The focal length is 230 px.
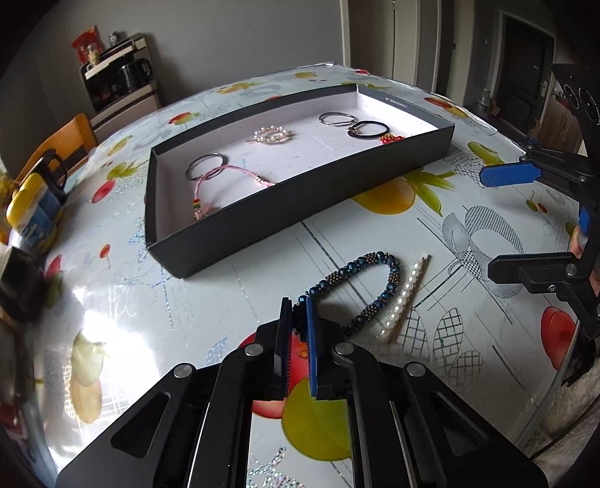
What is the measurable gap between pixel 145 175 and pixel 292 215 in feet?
0.765

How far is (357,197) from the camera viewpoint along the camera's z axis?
0.179 m

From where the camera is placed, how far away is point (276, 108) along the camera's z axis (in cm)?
25.1

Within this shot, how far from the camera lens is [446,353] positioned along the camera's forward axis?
102 millimetres

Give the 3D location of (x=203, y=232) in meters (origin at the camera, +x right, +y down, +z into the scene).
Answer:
(-0.057, -0.009, 0.128)

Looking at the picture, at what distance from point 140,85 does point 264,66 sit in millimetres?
771

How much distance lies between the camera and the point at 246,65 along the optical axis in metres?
1.063

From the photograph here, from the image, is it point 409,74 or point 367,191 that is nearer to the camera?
point 367,191

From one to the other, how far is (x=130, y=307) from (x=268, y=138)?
0.222 metres

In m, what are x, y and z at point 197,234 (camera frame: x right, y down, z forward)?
(-0.061, -0.008, 0.127)

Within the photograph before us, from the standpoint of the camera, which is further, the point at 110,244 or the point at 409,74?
the point at 409,74

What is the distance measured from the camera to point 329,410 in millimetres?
94

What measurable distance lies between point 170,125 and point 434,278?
49.2 cm

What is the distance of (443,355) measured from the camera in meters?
0.102

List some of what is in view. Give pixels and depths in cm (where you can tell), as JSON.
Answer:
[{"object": "blue beaded bracelet", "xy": [377, 303]}, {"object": "pearl hairpin", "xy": [403, 300], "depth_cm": 12.1}, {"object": "shallow black box", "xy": [300, 203], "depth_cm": 15.4}]

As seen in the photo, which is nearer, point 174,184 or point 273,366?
point 273,366

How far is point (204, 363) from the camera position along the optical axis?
4.44 inches

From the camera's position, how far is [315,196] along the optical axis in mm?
157
